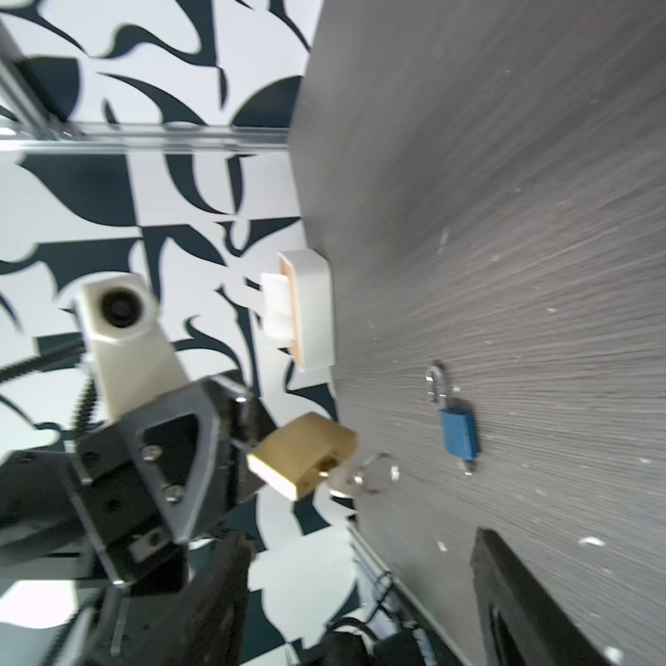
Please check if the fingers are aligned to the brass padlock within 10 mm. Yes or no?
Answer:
No
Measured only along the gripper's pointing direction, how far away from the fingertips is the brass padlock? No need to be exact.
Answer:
45 mm more.
